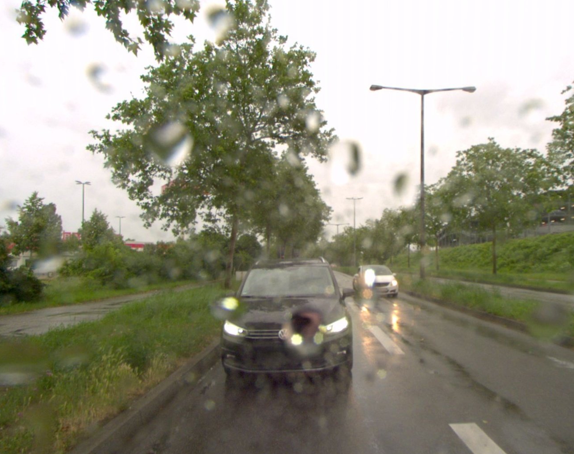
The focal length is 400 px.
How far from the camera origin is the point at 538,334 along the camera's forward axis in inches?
292

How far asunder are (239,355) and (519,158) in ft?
99.6

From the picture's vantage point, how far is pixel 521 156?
31.5 meters

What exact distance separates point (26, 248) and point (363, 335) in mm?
27409

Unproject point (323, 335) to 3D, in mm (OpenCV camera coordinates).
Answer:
(487, 1375, 5008)

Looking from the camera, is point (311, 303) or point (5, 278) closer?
point (311, 303)

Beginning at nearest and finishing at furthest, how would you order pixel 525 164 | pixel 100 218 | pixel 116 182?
1. pixel 116 182
2. pixel 525 164
3. pixel 100 218

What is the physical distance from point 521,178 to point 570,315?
2671cm

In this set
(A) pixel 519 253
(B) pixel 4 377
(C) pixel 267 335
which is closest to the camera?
(C) pixel 267 335

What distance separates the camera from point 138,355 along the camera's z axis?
224 inches

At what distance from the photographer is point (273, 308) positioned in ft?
18.7

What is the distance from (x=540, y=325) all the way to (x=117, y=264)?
67.9ft

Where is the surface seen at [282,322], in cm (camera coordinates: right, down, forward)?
(-4, 123, 510)

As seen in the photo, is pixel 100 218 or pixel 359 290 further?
pixel 100 218

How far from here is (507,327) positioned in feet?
28.4

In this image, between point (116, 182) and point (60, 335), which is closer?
point (60, 335)

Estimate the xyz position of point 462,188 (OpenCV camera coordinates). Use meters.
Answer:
(13.90, -2.96, 31.11)

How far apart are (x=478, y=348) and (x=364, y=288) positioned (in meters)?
10.4

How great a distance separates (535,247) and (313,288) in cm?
5646

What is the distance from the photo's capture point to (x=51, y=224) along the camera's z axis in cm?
2866

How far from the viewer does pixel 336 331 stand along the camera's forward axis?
5139 mm

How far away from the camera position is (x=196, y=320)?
10.5 metres

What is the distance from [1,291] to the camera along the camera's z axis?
1490 centimetres
